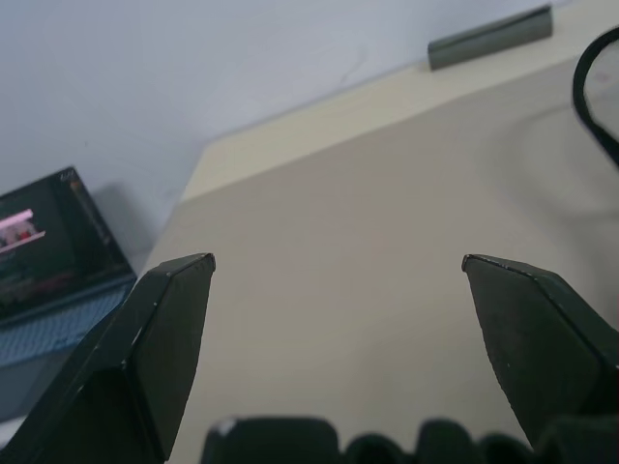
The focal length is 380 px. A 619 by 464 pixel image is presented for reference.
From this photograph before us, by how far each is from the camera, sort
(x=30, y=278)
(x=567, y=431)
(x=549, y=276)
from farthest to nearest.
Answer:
(x=30, y=278) → (x=549, y=276) → (x=567, y=431)

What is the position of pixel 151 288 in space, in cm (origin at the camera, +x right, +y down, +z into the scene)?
(-3.0, 1.0, 7.2)

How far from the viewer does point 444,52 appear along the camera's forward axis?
0.564m

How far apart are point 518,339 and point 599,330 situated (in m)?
0.017

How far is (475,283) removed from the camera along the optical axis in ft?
0.324

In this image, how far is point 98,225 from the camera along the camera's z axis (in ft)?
2.453

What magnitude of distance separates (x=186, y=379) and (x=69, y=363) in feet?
0.084

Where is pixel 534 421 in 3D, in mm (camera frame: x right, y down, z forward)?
(43, 35, 72)

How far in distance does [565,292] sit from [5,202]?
0.925m

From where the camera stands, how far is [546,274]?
75 mm

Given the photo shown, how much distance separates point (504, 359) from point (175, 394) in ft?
0.228

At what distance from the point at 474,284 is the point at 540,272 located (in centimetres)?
2.3

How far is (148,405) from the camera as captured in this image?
0.062 meters

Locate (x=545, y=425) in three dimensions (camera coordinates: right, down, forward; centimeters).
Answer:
(4.4, 3.5, 6.9)

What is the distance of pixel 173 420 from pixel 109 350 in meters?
0.022

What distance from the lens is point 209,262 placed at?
0.101 m

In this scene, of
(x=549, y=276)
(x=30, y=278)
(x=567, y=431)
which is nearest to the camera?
(x=567, y=431)

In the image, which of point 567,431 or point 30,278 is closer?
point 567,431

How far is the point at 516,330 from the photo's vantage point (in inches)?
3.08

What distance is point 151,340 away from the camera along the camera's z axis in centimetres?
6.4

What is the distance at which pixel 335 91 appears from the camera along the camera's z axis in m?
0.696

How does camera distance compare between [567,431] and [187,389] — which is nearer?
[567,431]

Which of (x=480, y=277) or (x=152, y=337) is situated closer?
(x=152, y=337)
